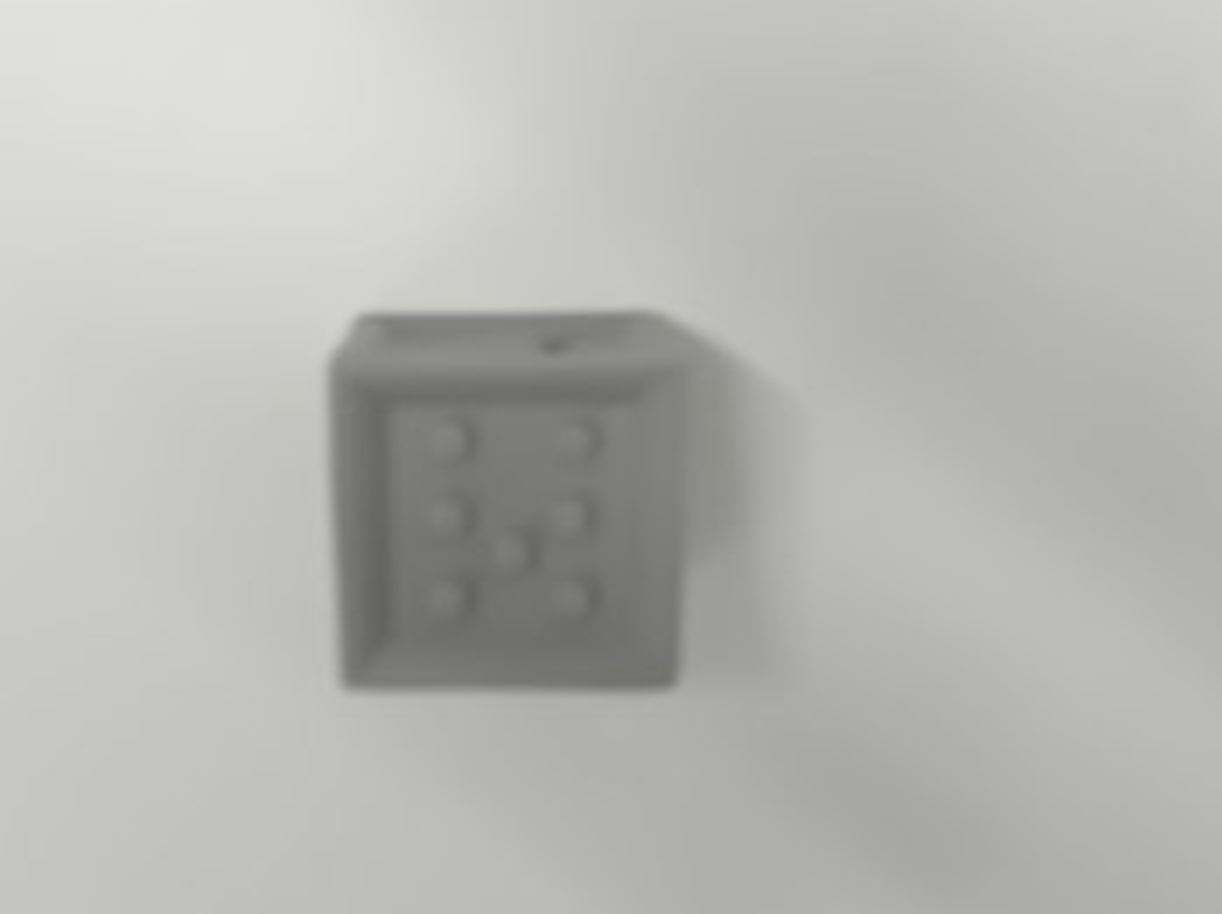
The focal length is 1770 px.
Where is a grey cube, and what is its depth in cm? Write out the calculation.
Pixel: (509, 449)
Endpoints: (337, 499), (681, 499)
Span in pixels = 681 - 337 = 344 px
Real span ≈ 5.3 cm
Depth = focal length · real span / span in pixels = 1770 · 5.3 / 344 = 27.3 cm
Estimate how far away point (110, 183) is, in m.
0.312
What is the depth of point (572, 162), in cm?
31.1
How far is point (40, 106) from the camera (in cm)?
30.9
